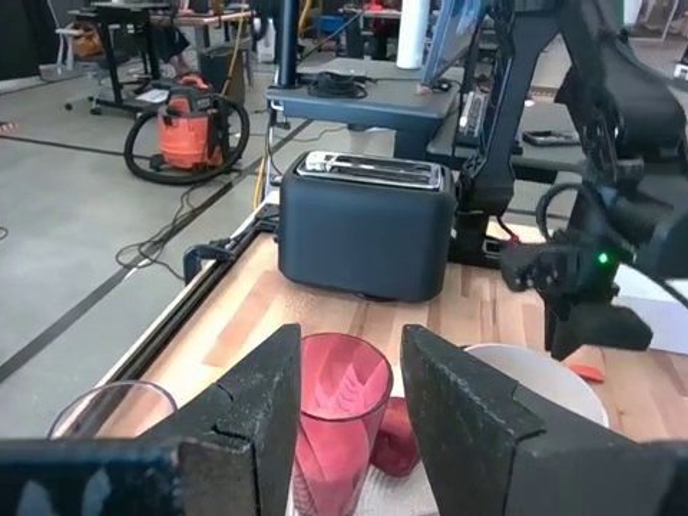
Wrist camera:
1. Please tell me the depth of the spot at (222,341) as seen from the camera.
Roughly 59.8 cm.
2. Compared with the spot at (232,29), is the spot at (546,324) farther from the camera? Write 1 for yes and 0 for no.
0
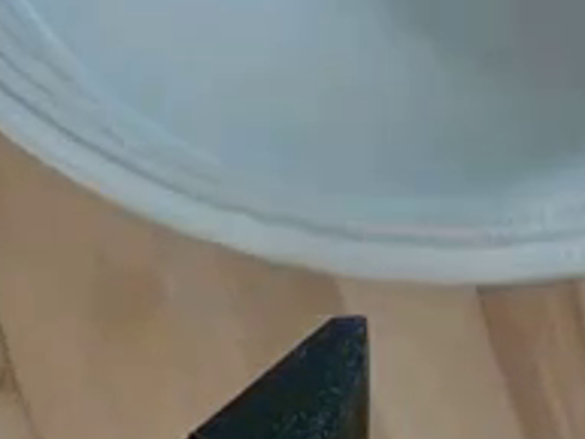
3. Please tell me the depth of the spot at (404,286) as seen from the camera.
Roughly 24.0 cm.
4. Compared with the spot at (262,331), is the spot at (253,177) farther from the camera? Write 1 for yes and 0 for no.
0
